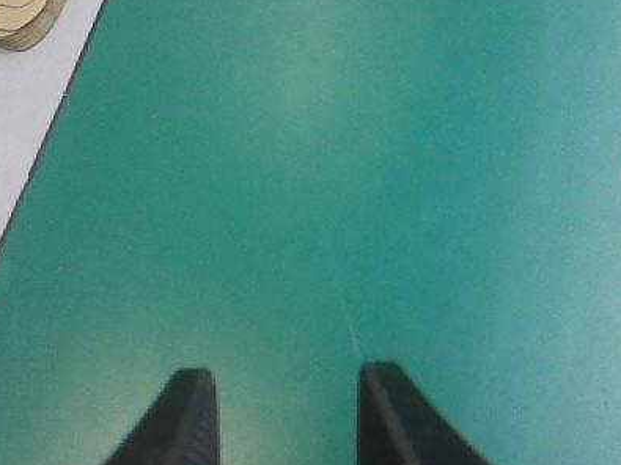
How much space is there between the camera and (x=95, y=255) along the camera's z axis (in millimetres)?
304

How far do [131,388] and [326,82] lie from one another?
137 millimetres

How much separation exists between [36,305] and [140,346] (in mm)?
49

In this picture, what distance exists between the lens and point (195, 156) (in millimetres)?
305

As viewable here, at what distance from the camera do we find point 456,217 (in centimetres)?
27.2

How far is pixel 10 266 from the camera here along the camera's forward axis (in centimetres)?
31.2

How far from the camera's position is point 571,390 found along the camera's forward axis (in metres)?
0.250

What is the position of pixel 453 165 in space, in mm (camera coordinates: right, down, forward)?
(51, -24, 277)

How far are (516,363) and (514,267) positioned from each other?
32 mm

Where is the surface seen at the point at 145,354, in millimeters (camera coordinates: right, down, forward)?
(-61, 45, 288)

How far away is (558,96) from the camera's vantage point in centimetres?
27.4

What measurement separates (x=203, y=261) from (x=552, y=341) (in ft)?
0.413

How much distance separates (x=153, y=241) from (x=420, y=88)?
11.7cm

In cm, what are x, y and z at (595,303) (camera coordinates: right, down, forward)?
(9.1, 2.3, 25.4)

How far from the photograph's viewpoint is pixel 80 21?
34.5 cm

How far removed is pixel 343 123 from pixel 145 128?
8.3 cm

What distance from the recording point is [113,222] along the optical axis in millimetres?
306

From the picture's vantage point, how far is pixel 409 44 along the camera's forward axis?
0.294 m
